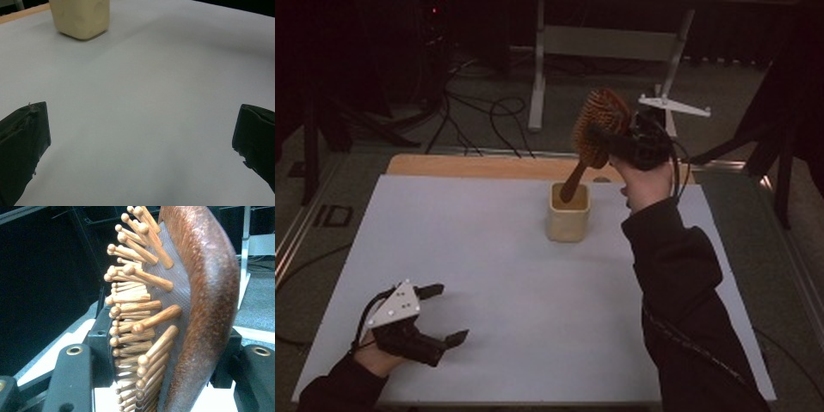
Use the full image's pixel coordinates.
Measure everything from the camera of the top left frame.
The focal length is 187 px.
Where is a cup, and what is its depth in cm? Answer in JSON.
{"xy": [80, 16], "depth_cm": 29.4}
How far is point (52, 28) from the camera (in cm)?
36.2
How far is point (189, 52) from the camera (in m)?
0.312
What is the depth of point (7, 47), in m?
0.304
